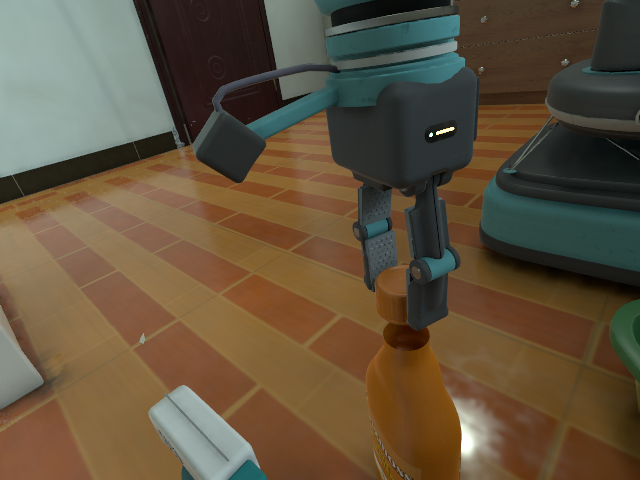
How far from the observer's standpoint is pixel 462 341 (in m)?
0.548

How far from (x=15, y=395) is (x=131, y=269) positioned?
394 millimetres

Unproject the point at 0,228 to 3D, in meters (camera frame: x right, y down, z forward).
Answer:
(-1.275, -0.046, 1.403)

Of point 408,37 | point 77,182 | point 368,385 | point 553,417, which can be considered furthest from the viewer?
point 77,182

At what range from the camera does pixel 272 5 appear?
8.668 ft

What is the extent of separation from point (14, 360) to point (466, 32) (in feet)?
7.648

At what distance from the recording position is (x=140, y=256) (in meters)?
0.987

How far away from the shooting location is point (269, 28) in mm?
2666

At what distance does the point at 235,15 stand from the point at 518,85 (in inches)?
73.49

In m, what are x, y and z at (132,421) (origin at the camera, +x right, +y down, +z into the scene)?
(-0.272, 0.263, 0.510)

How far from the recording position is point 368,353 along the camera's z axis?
55.5 cm

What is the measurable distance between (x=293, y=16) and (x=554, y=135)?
2.637 metres

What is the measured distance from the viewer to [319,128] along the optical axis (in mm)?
2220

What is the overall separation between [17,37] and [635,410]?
2.490m

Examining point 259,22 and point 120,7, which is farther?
point 259,22

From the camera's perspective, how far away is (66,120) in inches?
73.86

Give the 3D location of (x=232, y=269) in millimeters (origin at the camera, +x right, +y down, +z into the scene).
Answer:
(-211, 71, 847)

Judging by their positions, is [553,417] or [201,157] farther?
[553,417]

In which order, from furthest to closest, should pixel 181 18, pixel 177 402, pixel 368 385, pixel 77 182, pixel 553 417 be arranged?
pixel 181 18 > pixel 77 182 > pixel 553 417 > pixel 368 385 > pixel 177 402

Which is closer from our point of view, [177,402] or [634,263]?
[177,402]

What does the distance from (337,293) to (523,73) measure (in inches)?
72.69

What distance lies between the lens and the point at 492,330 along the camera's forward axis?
1.831ft

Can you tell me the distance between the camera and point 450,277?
693 millimetres
